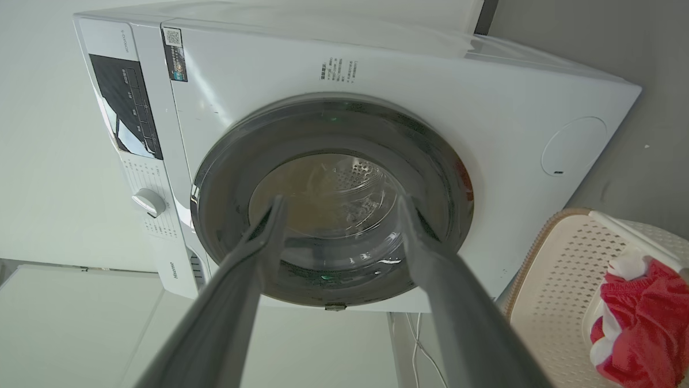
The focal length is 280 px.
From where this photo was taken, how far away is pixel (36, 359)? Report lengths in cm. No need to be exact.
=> 141
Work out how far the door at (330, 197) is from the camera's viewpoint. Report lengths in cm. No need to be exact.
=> 58
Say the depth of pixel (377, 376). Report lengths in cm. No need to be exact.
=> 129
